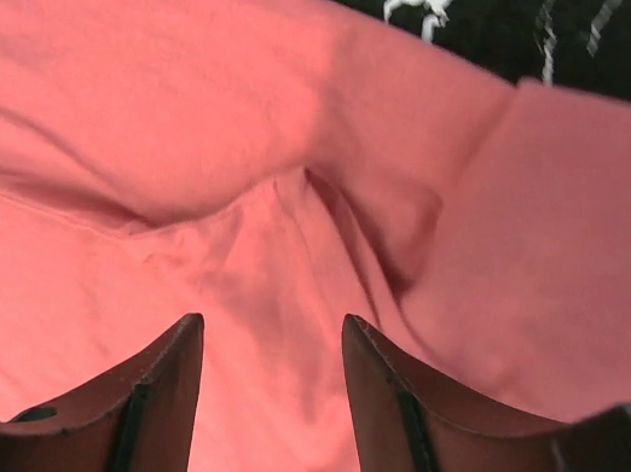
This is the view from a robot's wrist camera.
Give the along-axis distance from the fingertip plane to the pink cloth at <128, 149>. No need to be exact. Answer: 10 centimetres
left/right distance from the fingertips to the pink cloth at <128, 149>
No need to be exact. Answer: left 7 centimetres
